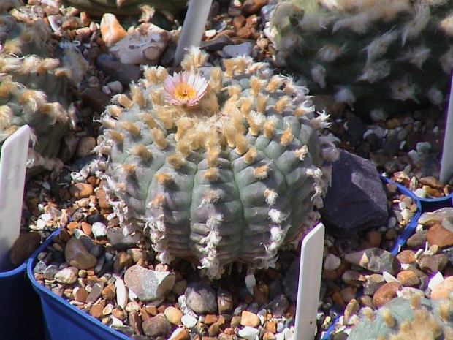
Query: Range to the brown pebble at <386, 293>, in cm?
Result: 51 cm
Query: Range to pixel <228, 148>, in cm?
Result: 47 cm
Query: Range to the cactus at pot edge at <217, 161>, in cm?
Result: 46 cm
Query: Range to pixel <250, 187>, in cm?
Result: 46 cm
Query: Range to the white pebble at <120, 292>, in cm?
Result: 51 cm
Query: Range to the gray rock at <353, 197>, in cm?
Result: 55 cm
